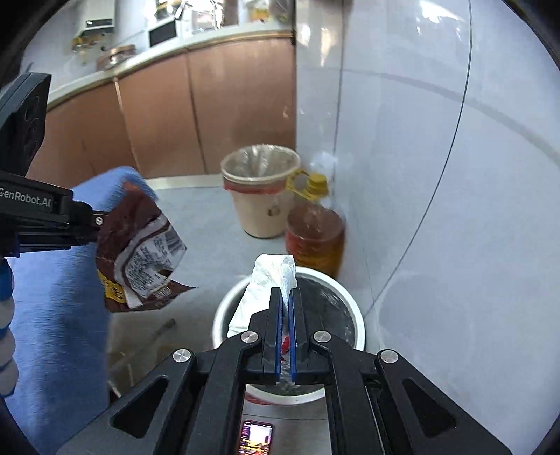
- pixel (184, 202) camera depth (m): 1.024
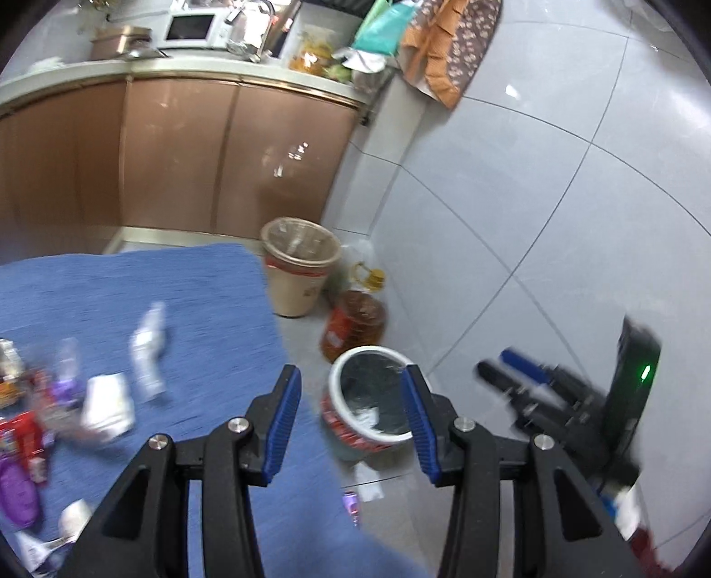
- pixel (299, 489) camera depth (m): 0.217
